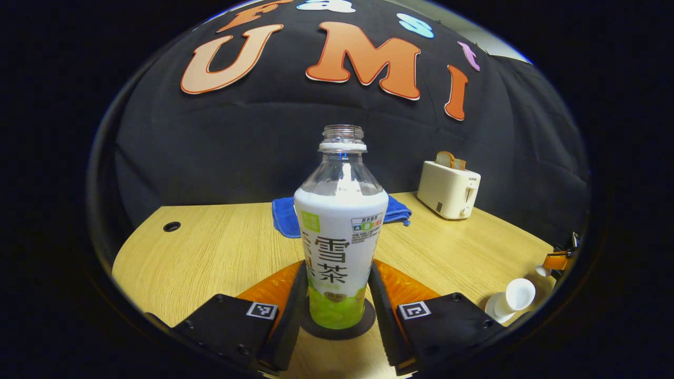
| spatial distance the spot at pixel (x=417, y=251) to the spot at pixel (x=435, y=286) (inches) | 4 |
| the spot at pixel (x=382, y=115)-the spot at pixel (x=349, y=130) closer to camera | spot at pixel (x=349, y=130) |
| true distance the spot at pixel (x=432, y=228) to the spot at pixel (x=349, y=130) (inches) | 15 |
